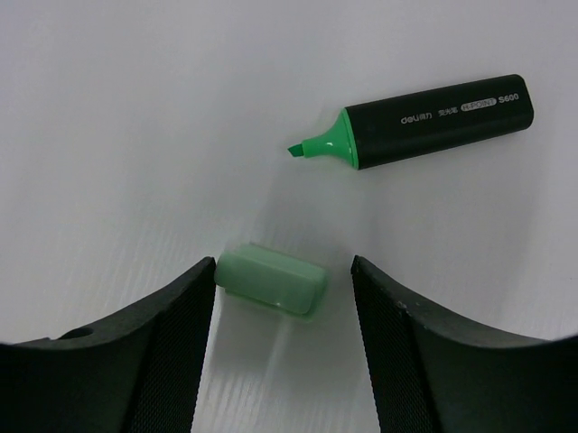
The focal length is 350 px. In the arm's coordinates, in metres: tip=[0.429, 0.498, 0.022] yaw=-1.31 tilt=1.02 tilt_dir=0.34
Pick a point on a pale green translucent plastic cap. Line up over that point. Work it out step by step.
Pale green translucent plastic cap: pixel (254, 272)
Where the gripper would land: (282, 266)
Gap right in the image ≈ -0.011 m
Gap up in the image ≈ -0.002 m
Image right, in the arm's axes = (cos(yaw), sin(yaw)) = (cos(-1.31), sin(-1.31)) = (0.258, -0.966)
Image up, in the arm's axes = (-sin(yaw), cos(yaw)) = (0.966, 0.258)
Move = gap right × image right + gap up × image up = -0.011 × (0.258, -0.966) + (-0.002) × (0.966, 0.258) = (-0.005, 0.010) m
New position = tip + move = (0.429, 0.498) + (-0.005, 0.010) = (0.424, 0.508) m
Length of the move = √((-0.005)² + 0.010²) = 0.011 m
Lined up before the move (within 0.02 m)? 0.011 < 0.02, so yes
